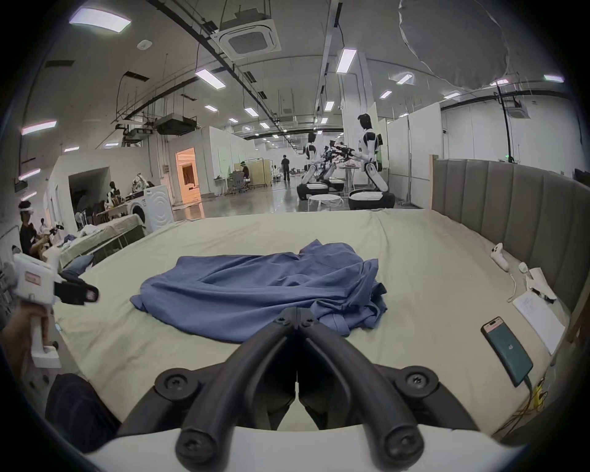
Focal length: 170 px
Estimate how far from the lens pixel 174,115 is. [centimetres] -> It's roughly 442.0 cm from the lens.
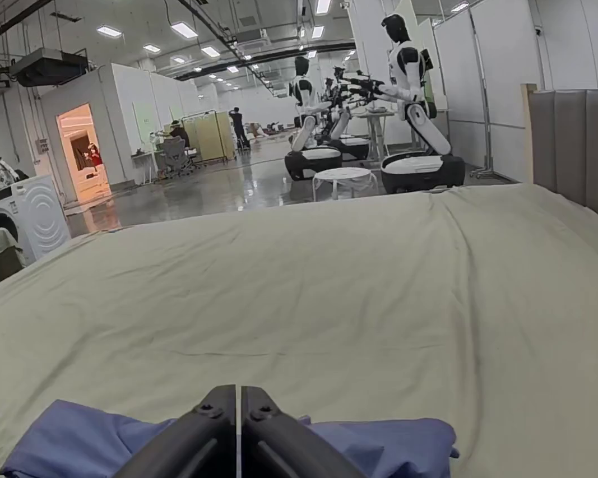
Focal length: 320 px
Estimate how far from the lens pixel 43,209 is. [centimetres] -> It's roughly 226.4 cm from the lens.
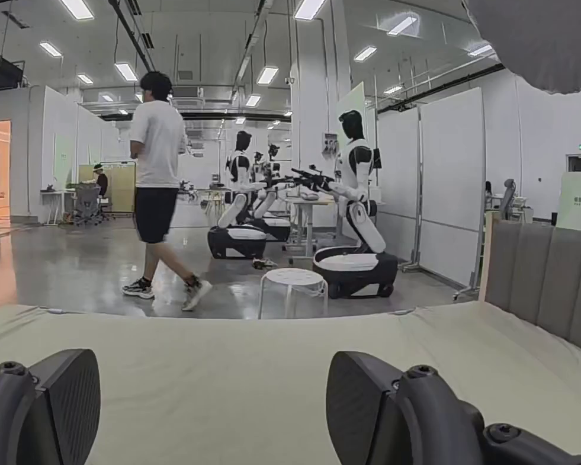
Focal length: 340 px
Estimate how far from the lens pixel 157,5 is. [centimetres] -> It's roughly 618.3 cm from the lens.
